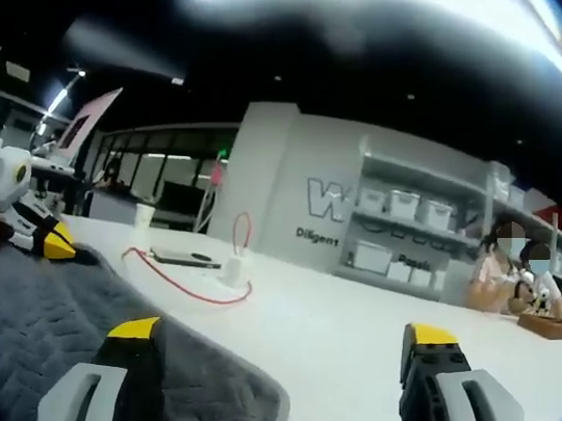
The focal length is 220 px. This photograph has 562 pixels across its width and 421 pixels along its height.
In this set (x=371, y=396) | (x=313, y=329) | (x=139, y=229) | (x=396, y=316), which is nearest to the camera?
(x=371, y=396)

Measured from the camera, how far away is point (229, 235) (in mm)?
2662

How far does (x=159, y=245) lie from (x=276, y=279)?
0.328 metres

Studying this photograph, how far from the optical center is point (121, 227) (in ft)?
1.875

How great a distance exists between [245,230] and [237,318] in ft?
7.841

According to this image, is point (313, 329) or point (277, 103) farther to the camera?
point (277, 103)

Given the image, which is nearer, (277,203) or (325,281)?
(325,281)

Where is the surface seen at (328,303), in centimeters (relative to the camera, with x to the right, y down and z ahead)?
(10.4, 20.1, 44.4)

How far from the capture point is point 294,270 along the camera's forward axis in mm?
767

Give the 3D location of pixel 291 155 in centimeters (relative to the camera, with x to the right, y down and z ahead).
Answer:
(14.5, -72.5, 283.4)

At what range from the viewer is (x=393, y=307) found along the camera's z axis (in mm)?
522

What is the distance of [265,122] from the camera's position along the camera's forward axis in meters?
2.808

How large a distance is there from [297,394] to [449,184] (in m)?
2.458

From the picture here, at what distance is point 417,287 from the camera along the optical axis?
1758 mm

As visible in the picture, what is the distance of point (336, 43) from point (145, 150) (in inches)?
179.80

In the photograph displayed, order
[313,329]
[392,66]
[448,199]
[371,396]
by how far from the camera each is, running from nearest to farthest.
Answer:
[371,396] → [313,329] → [392,66] → [448,199]

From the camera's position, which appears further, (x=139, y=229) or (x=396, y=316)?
(x=139, y=229)

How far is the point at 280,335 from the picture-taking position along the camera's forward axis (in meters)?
0.242

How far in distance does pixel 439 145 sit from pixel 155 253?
10.716 ft

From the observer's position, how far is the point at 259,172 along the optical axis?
8.856 ft

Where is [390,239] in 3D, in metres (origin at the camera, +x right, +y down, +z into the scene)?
(1.287, 0.325, 2.342)

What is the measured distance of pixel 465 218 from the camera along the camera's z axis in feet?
6.754

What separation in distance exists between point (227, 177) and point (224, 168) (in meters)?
0.204
